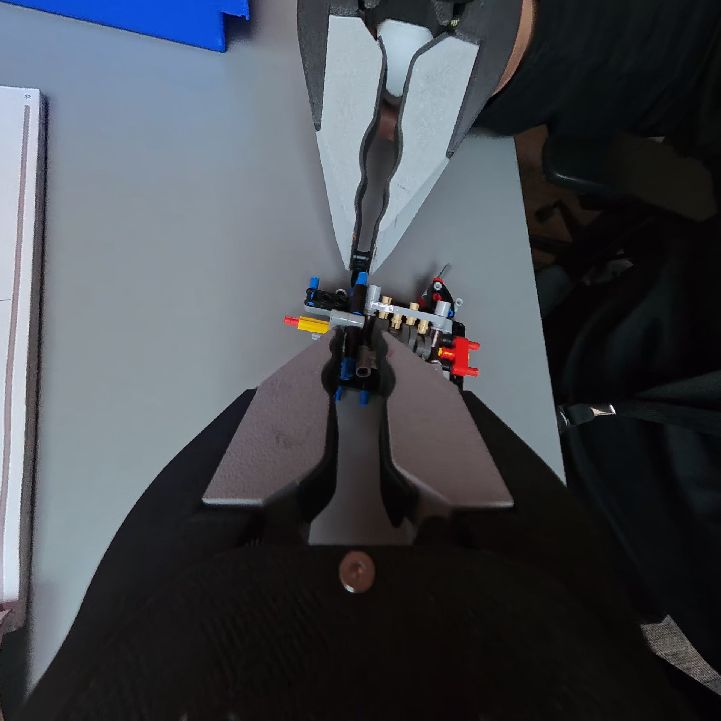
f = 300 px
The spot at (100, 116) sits 7.2in from the camera.
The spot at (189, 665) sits 1.6in from the camera.
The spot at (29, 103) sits 6.7in from the camera.
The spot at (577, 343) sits 10.8in from the camera.
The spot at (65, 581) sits 5.0in from the camera.
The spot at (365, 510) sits 6.5in from the camera.
